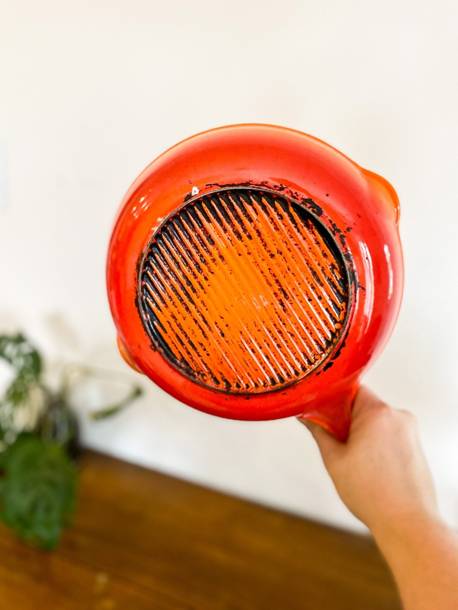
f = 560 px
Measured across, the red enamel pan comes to 21.5 cm.
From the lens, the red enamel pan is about 37.1 cm away.
